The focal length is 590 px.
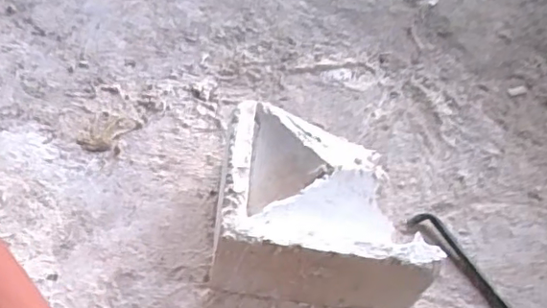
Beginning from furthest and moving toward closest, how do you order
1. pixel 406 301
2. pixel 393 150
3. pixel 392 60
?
pixel 392 60, pixel 393 150, pixel 406 301

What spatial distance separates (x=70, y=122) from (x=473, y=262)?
480 mm

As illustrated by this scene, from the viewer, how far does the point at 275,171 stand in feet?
1.93

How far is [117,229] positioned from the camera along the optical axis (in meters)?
0.60

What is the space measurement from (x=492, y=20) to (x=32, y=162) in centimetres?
67.7

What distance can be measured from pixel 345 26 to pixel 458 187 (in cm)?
29.5

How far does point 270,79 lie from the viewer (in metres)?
0.79

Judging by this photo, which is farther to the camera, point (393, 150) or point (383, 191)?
point (393, 150)

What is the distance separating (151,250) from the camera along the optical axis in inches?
23.10

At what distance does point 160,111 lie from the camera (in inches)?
28.10

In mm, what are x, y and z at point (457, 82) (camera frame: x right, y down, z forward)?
(245, -96, 833)

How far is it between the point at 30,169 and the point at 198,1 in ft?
1.19

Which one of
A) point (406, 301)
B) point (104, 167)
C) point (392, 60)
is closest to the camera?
point (406, 301)

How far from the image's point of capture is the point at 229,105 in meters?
0.74

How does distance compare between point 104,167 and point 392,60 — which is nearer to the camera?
point 104,167

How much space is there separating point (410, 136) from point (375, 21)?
0.21 metres

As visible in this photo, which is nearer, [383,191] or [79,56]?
[383,191]

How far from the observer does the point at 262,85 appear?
2.559ft

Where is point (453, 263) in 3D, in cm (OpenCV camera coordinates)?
(18.9, 11.6, 64.1)

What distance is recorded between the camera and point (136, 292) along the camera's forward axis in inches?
22.10

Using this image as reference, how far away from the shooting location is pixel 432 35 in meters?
0.88

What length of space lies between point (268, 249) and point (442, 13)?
0.54m

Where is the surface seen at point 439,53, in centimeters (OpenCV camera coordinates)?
(22.8, -13.9, 85.9)
